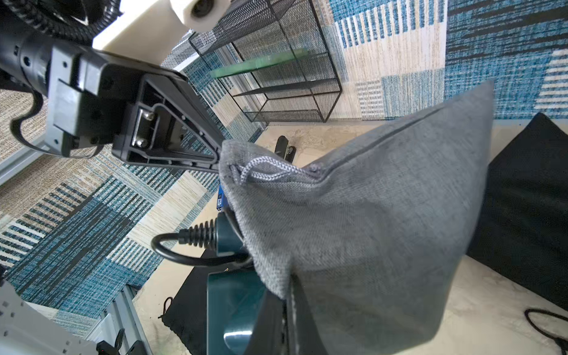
estimated 3D distance, point x=348, y=94 to point x=298, y=40: 0.201 metres
point x=483, y=57 distance to camera: 0.387 metres
camera-nearest of point x=348, y=94 and point x=517, y=88: point x=517, y=88
point x=298, y=40 distance from lens: 0.561 metres
3D distance between point x=379, y=25 and point x=46, y=45: 0.529 metres
point x=379, y=25 depth value: 0.443 metres
point x=517, y=88–point x=483, y=57 distance: 0.088 metres
which farther point x=46, y=45 or point x=313, y=24: point x=313, y=24
